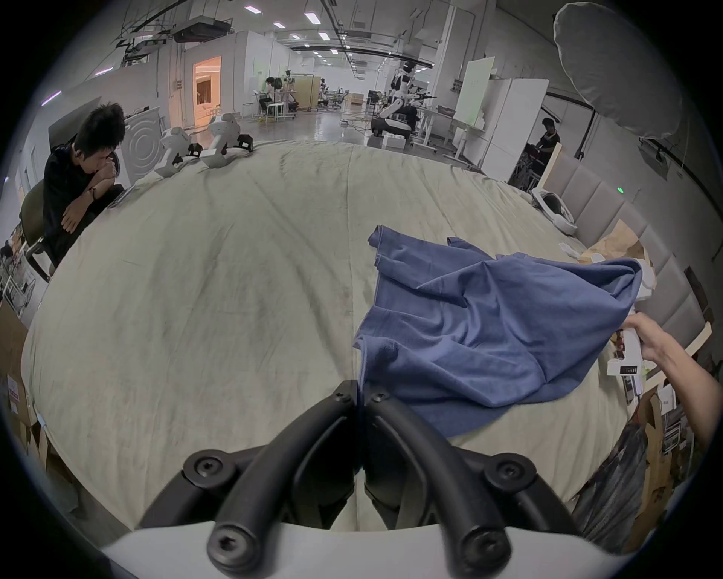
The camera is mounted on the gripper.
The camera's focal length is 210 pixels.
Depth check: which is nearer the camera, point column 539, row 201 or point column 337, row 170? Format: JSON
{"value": "point column 337, row 170"}
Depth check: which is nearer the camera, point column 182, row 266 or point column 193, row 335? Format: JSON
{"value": "point column 193, row 335"}
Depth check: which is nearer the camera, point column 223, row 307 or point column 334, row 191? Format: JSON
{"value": "point column 223, row 307"}
